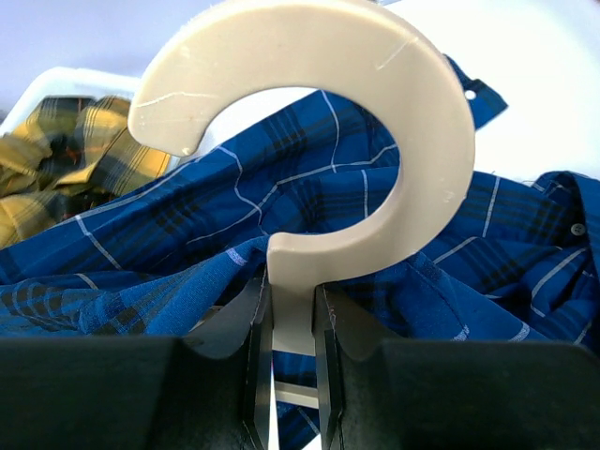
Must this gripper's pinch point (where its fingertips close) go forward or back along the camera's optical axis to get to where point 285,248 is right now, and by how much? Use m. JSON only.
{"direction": "back", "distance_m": 0.038}

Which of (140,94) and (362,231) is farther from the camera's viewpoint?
(362,231)

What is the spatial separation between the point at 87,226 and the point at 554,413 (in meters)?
0.304

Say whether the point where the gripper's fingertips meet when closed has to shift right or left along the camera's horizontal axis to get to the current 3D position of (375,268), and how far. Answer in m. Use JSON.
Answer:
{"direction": "right", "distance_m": 0.024}

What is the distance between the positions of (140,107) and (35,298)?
177mm

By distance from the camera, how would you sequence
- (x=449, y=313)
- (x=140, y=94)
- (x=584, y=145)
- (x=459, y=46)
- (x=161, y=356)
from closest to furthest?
1. (x=161, y=356)
2. (x=140, y=94)
3. (x=449, y=313)
4. (x=584, y=145)
5. (x=459, y=46)

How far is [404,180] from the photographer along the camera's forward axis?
0.091 meters

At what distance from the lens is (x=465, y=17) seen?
50.0 centimetres

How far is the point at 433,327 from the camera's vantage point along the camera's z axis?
5.04 inches

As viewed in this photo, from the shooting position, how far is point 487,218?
0.356 meters

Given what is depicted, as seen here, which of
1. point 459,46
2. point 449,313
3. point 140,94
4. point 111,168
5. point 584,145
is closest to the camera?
point 140,94

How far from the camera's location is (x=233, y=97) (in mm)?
80

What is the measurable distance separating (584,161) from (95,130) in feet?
1.725

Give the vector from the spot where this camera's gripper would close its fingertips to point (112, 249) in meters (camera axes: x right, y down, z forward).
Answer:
(-0.143, -0.003, 0.129)

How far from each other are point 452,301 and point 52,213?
332mm

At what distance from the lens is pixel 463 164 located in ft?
0.281

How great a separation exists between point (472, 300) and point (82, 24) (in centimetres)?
60.2

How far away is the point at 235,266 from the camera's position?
149mm

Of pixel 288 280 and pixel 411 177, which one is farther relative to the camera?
pixel 288 280

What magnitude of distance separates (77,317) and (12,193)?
275mm

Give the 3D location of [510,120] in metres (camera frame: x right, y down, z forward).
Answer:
(0.251, -0.129, 0.434)

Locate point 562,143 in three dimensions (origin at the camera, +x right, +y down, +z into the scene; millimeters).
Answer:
(297, -96, 411)

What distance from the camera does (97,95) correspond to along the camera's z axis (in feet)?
1.521

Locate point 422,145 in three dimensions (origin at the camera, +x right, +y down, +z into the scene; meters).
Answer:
(0.028, -0.019, 0.084)

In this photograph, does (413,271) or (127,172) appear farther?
(127,172)

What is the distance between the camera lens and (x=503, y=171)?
0.415 m

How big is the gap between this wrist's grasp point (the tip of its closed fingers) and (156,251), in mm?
188
